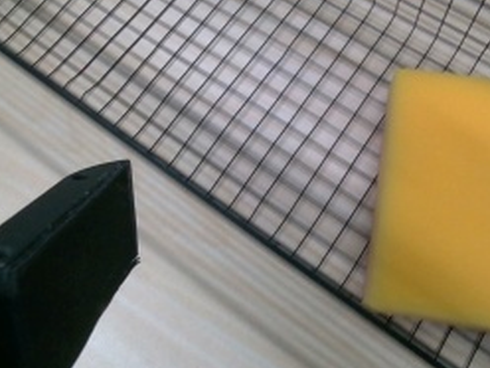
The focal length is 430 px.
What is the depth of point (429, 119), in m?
0.189
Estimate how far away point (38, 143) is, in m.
0.231
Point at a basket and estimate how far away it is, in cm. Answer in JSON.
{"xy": [220, 24], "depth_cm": 24.8}
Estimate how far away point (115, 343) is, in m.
0.197
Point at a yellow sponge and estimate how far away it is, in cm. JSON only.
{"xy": [453, 270], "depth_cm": 16.7}
